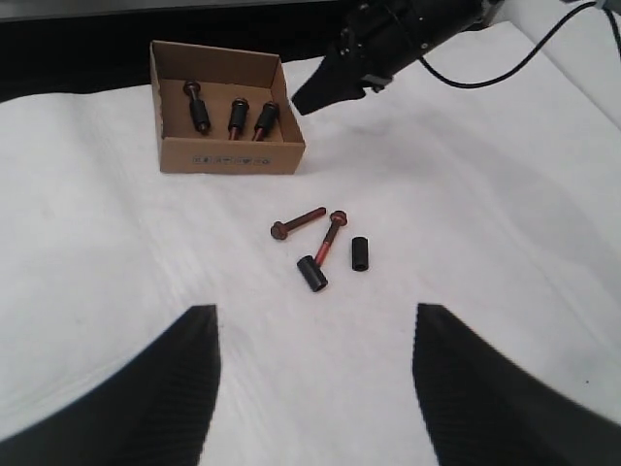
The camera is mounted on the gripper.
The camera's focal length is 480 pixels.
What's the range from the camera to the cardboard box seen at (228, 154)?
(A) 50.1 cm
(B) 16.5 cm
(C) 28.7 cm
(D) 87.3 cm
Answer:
A
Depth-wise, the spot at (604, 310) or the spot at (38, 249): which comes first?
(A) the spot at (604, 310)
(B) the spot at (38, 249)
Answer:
B
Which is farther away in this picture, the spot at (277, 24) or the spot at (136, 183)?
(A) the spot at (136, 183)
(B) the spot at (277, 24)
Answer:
B
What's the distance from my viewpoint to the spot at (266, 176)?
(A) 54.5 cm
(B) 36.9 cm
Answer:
A
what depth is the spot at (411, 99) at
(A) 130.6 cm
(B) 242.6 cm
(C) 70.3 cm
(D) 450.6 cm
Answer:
C
